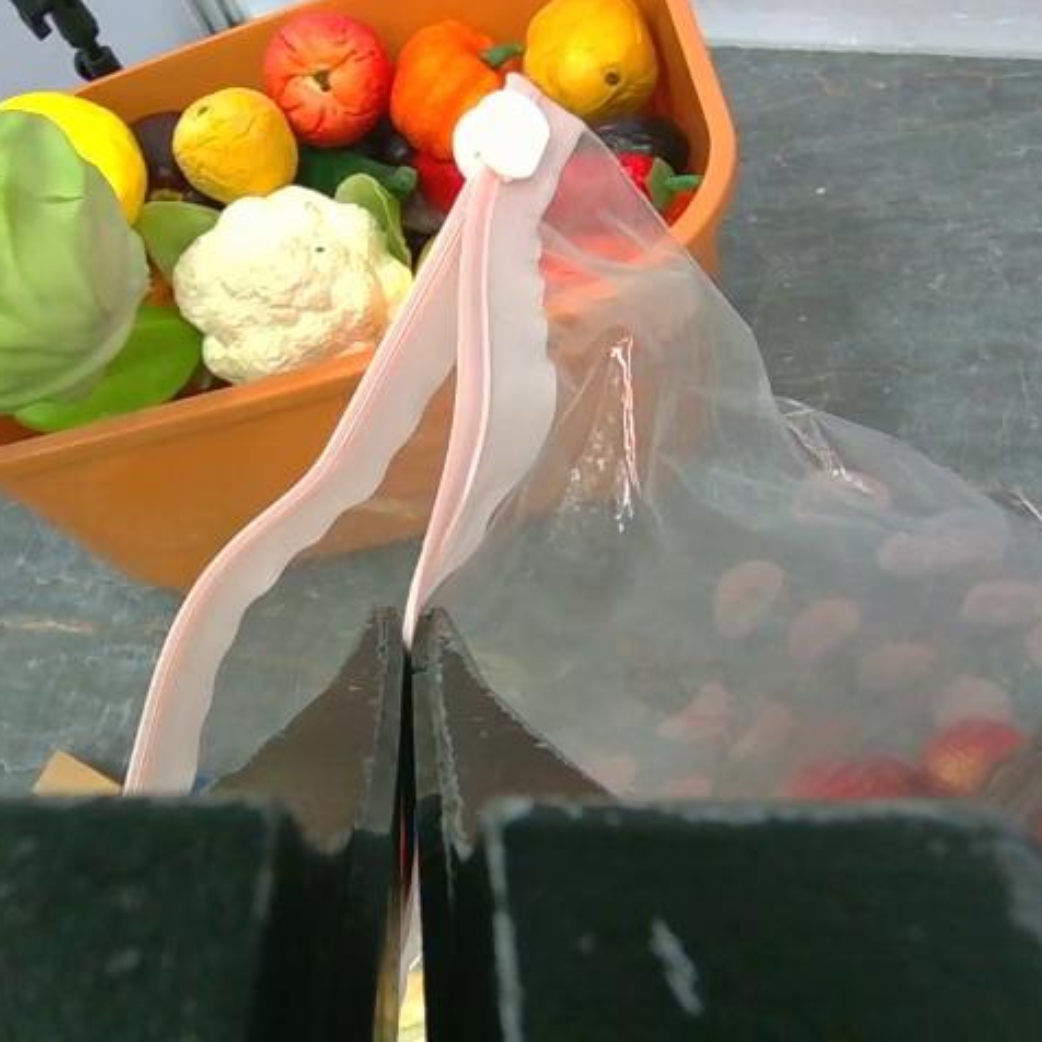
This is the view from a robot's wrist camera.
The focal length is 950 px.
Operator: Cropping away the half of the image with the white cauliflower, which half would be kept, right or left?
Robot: right
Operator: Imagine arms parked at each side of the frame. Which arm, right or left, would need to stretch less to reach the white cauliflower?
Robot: left
